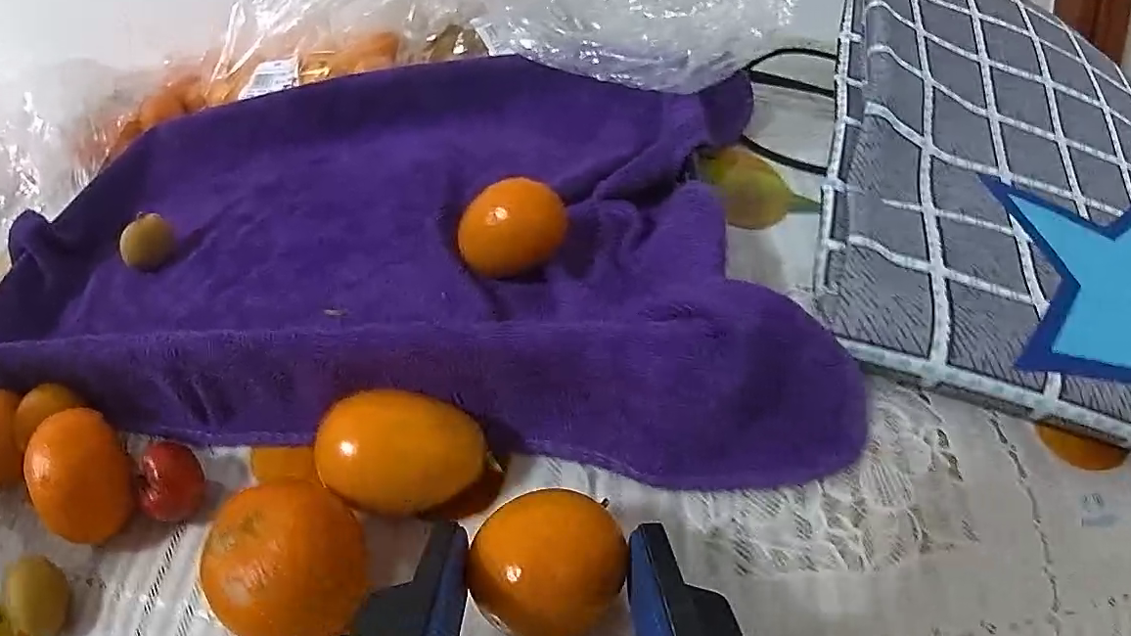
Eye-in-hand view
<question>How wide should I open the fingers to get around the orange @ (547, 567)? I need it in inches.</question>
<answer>approximately 1.2 in</answer>
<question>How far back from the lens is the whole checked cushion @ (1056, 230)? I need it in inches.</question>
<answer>approximately 6.6 in</answer>
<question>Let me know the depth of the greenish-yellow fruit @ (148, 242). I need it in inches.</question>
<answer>approximately 9.1 in</answer>
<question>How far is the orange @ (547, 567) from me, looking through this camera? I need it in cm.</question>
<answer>approximately 10.9 cm</answer>
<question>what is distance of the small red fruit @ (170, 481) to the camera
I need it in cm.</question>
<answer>approximately 14.7 cm</answer>
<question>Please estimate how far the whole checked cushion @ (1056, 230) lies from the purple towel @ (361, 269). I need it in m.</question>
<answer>approximately 0.275 m</answer>
